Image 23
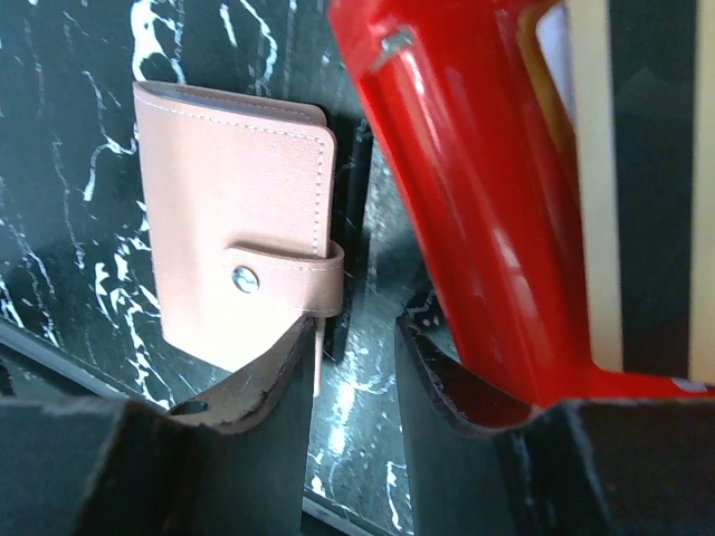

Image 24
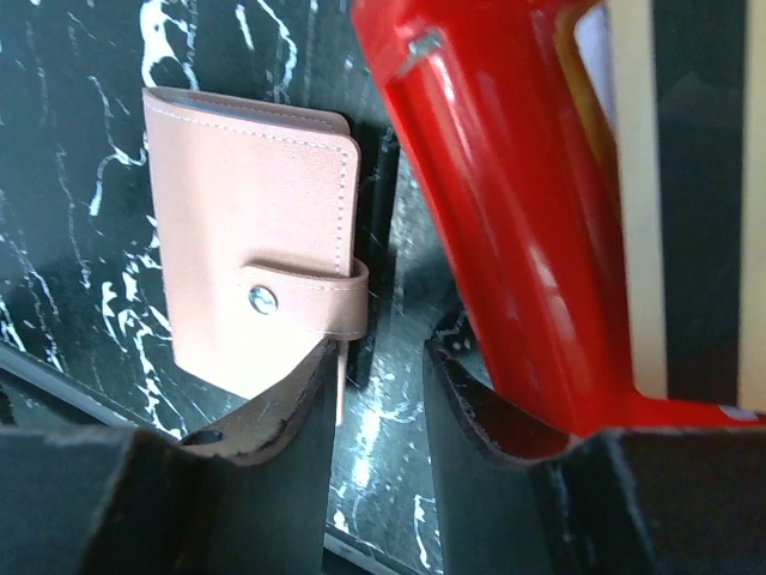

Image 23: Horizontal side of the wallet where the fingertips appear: right
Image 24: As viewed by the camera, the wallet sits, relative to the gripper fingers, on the left.
